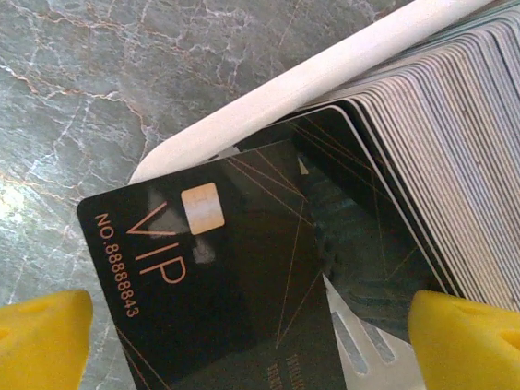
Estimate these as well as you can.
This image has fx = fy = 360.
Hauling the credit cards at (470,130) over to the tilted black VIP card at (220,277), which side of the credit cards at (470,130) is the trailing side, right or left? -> right
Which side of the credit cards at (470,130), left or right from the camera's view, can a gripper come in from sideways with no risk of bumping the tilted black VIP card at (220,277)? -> right
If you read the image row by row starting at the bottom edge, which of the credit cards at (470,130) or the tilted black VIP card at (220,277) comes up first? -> the tilted black VIP card
